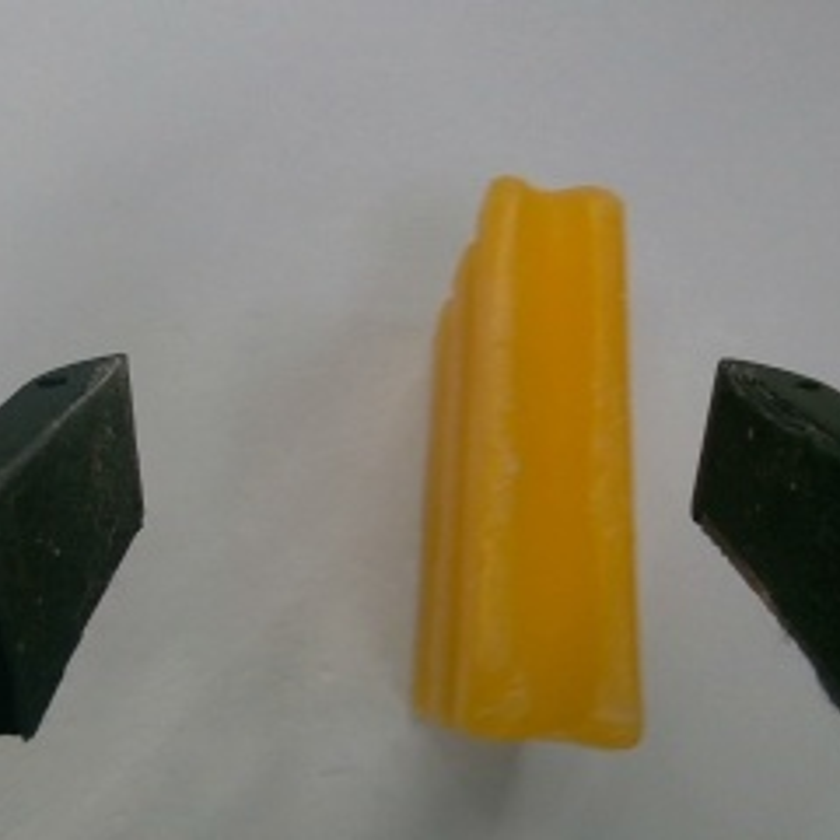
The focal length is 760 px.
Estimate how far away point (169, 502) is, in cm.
19.7
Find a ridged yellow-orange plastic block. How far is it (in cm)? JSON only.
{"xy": [526, 645], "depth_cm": 13.3}
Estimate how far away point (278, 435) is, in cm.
20.5
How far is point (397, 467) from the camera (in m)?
0.205
